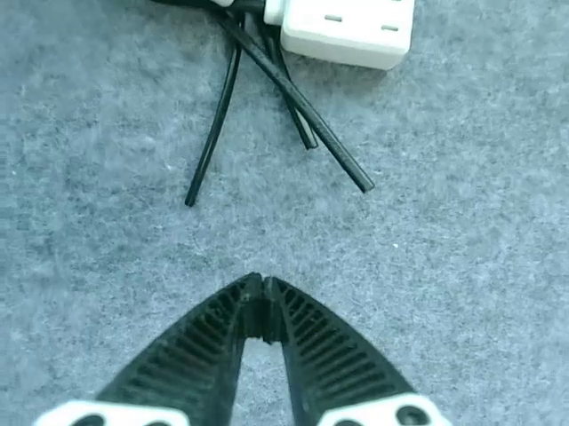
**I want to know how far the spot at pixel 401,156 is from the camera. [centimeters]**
17.8 centimetres

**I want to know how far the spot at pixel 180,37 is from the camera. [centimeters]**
16.6 centimetres

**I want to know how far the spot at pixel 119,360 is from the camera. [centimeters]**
16.6 centimetres

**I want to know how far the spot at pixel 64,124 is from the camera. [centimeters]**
16.2 centimetres

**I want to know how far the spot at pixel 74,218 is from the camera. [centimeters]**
16.3 centimetres

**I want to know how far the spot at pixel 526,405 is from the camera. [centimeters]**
18.6 centimetres

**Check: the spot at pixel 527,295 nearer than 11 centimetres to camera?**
nope

